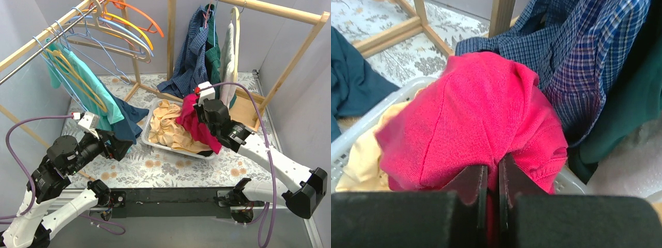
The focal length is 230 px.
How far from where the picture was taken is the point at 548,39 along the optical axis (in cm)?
40.6

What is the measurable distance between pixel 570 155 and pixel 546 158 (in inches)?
10.49

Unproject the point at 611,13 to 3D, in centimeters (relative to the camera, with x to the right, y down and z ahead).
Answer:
(6.1, -5.8, 12.0)

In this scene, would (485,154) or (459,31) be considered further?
(459,31)

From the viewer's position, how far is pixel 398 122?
12.8cm

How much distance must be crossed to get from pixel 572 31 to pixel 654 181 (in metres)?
0.153

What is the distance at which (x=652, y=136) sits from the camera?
0.212 meters

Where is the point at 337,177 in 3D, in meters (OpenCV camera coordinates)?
(-0.230, 0.078, 0.331)

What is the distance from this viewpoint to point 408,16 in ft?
1.884

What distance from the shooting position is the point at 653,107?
15.8 centimetres

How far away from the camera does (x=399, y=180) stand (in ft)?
0.377

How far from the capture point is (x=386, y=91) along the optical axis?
447 mm

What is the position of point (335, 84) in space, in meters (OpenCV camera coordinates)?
(-0.298, -0.074, 0.421)

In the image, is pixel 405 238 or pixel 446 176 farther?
pixel 446 176

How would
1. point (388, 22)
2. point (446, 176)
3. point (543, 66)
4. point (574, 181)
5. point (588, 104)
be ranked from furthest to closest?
point (388, 22) > point (574, 181) > point (543, 66) > point (588, 104) > point (446, 176)

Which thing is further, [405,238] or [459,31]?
[459,31]

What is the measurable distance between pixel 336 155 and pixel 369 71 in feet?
0.689

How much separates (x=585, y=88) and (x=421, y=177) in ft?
0.400

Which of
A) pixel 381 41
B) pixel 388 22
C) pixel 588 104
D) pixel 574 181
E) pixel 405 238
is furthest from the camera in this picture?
pixel 388 22

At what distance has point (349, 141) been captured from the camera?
1.049 feet

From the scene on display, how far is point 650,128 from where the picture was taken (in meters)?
0.216

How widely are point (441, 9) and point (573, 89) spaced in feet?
1.815
